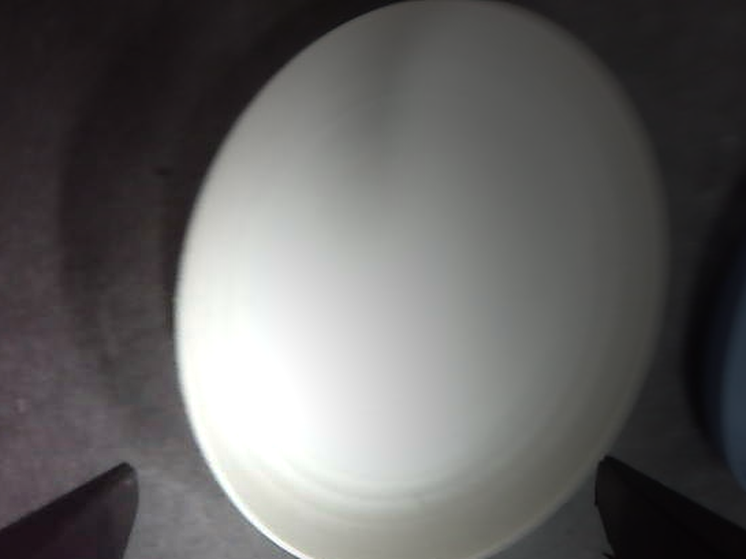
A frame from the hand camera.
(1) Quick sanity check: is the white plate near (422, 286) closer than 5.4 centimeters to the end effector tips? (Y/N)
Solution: N.
